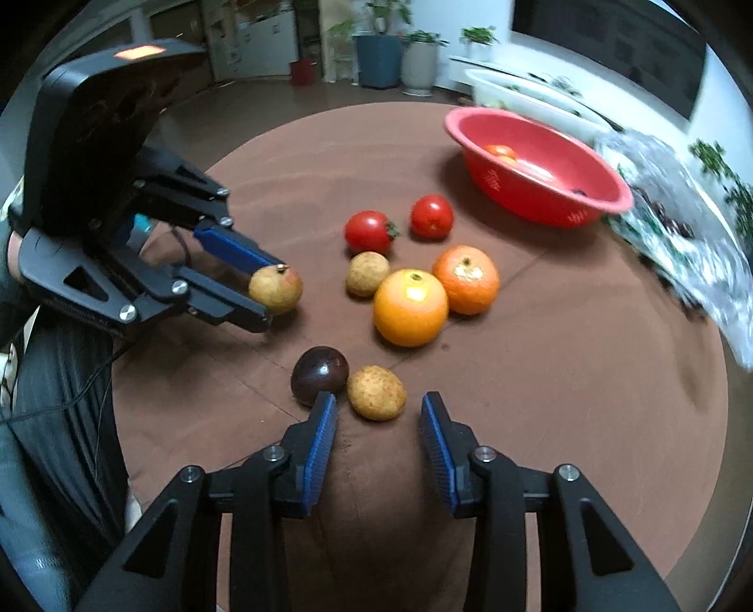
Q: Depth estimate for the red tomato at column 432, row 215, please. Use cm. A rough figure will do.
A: 18 cm
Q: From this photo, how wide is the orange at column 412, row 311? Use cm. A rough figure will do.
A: 4 cm
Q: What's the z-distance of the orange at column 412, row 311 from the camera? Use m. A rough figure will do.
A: 0.13 m
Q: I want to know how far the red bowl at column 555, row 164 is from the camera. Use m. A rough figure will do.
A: 0.24 m
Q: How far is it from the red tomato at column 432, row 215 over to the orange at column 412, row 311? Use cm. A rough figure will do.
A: 8 cm
